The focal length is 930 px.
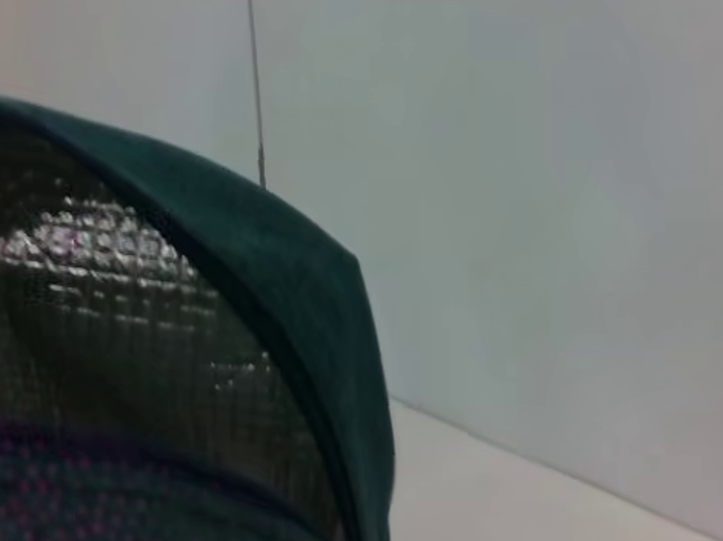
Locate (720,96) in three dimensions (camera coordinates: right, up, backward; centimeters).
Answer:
(13.7, 6.6, -35.2)

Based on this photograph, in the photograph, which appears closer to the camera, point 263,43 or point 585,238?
point 585,238

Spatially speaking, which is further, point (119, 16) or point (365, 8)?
point (119, 16)

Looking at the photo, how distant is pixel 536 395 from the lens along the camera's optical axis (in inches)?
18.77

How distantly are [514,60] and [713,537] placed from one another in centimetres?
23.1

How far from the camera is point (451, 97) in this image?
45.8 centimetres

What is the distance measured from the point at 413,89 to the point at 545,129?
0.086 metres

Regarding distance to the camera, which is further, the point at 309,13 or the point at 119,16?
the point at 119,16

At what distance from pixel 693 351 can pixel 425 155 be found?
6.63 inches

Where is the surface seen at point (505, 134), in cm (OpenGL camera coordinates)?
(6.8, 6.5, -43.9)

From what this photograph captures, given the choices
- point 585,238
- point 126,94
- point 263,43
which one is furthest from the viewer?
point 126,94

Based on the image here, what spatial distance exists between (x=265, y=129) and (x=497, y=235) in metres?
0.196

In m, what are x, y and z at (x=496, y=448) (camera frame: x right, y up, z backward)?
(0.073, -0.097, -0.511)

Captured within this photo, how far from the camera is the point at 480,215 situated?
468 millimetres

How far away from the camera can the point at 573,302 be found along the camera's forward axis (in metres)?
0.438

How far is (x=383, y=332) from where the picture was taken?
559 millimetres

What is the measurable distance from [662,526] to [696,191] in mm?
160

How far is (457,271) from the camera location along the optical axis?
493mm

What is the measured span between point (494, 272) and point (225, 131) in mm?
241

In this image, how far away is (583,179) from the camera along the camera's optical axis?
1.351ft

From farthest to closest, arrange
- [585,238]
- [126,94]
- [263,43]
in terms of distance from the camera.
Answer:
[126,94] > [263,43] > [585,238]

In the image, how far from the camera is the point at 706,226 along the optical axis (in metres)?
0.373

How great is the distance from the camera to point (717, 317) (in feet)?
1.252
